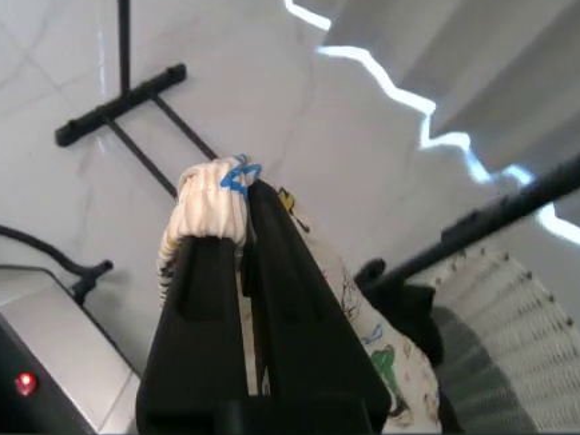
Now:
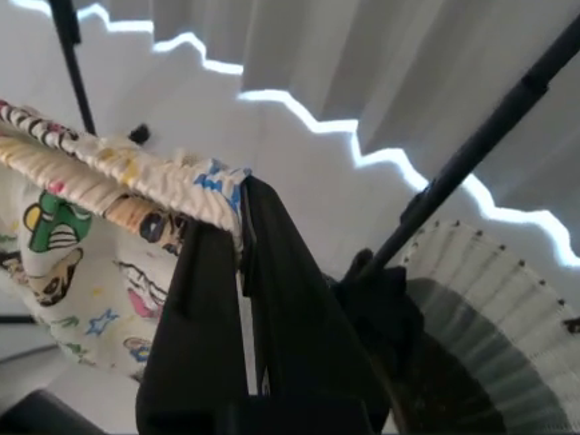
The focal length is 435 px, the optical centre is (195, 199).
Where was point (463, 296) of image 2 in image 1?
[480, 338]
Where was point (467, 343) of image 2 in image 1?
[467, 388]
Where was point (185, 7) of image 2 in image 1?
out of view
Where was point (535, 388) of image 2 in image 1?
out of view
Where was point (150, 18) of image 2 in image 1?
out of view
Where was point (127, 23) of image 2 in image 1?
out of view
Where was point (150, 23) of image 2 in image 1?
out of view
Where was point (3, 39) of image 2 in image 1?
out of view
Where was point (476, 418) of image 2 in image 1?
out of view
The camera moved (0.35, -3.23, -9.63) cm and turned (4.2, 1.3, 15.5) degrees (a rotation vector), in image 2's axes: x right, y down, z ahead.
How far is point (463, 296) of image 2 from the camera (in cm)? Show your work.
Match in image 1: (480, 338)
Lens distortion: too large to triangulate
Depth by eye ≈ 75.4 cm
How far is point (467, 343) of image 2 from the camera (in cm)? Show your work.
Match in image 1: (467, 388)
Lens distortion: too large to triangulate
Depth by eye ≈ 80.0 cm
